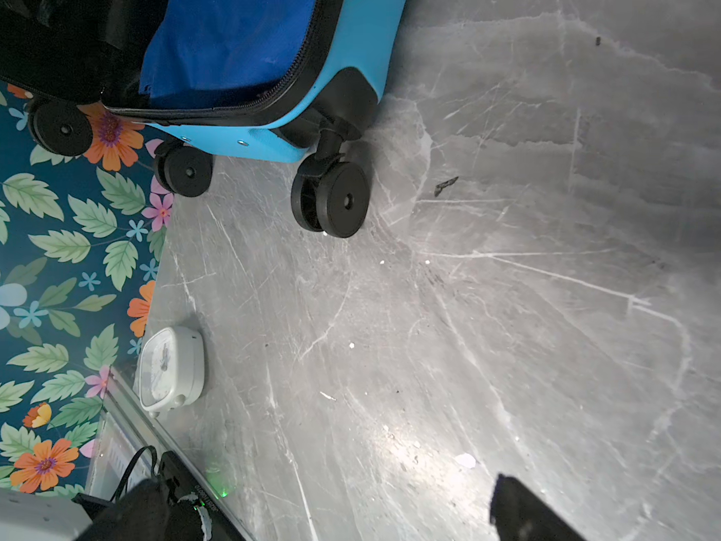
**Question:** If a tool sweeps the wheel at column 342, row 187 leftward in the camera image, does the wheel get closer to the white clock?
**Answer:** yes

**Question:** Suppose the picture is spun 180°: on which side of the white clock does the wheel land, right or left?
**Answer:** left

**Question:** A caption banner slides in from one edge of the photo. From which edge, top or bottom, must it come to cover the wheel before the white clock?
**Answer:** top

**Question:** Sweeping a ruler's edge top-to-bottom across the picture, which object does it meet first, the wheel or the white clock?
**Answer:** the wheel

